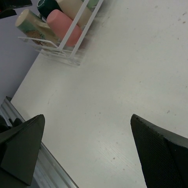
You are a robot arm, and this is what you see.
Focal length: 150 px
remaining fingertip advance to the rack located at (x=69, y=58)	33.9 cm
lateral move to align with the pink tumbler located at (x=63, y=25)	7.4 cm to the left
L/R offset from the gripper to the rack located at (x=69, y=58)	6.1 cm to the left
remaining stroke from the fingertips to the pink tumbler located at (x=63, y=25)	38.5 cm
